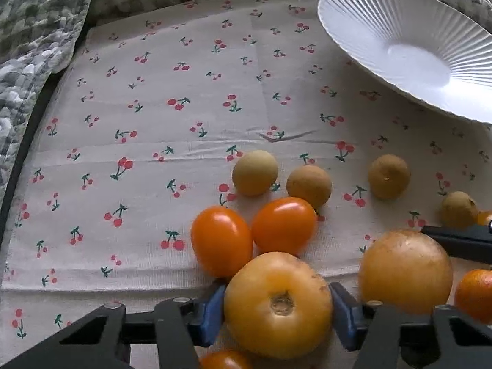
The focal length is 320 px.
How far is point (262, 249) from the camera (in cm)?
16.5
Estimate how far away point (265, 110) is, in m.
0.224
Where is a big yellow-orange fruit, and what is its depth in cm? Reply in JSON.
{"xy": [276, 302], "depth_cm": 13.3}
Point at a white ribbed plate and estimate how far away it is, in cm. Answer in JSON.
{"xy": [417, 44], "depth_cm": 27.1}
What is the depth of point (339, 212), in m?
0.193
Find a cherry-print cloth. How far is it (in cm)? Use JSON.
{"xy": [166, 95], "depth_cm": 22.6}
